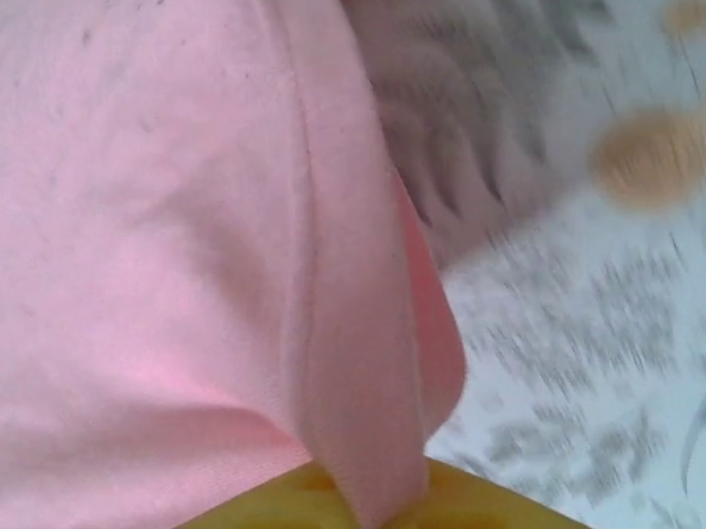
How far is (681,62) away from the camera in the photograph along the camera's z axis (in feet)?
0.730

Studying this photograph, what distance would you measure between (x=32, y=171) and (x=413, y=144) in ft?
0.521

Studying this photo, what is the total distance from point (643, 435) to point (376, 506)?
0.168 m

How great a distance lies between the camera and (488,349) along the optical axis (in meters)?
0.238

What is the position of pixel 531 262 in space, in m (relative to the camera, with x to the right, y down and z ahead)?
(0.068, -0.001, 0.236)

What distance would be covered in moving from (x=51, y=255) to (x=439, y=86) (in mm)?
173

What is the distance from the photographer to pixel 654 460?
20.5 cm

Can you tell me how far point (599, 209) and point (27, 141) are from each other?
231 mm

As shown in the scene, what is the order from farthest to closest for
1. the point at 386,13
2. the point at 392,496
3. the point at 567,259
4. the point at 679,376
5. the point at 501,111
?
1. the point at 386,13
2. the point at 501,111
3. the point at 567,259
4. the point at 679,376
5. the point at 392,496

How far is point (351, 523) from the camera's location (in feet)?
0.229

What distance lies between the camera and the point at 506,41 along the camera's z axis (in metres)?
0.257

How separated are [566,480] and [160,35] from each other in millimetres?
211

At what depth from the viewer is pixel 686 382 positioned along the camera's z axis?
20.5 centimetres

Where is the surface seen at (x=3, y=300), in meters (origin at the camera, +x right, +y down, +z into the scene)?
(-0.138, 0.014, 0.245)

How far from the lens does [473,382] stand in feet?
0.782

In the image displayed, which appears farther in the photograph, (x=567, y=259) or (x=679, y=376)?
(x=567, y=259)

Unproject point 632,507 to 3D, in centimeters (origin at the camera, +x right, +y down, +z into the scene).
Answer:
(9.3, 8.1, 20.6)

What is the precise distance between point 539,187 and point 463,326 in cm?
6.2

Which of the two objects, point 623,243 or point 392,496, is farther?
point 623,243

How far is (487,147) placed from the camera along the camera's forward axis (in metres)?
0.252

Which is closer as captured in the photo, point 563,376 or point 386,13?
point 563,376

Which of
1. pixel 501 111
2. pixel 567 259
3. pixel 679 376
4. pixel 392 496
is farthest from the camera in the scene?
pixel 501 111

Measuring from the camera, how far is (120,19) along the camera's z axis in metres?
0.229
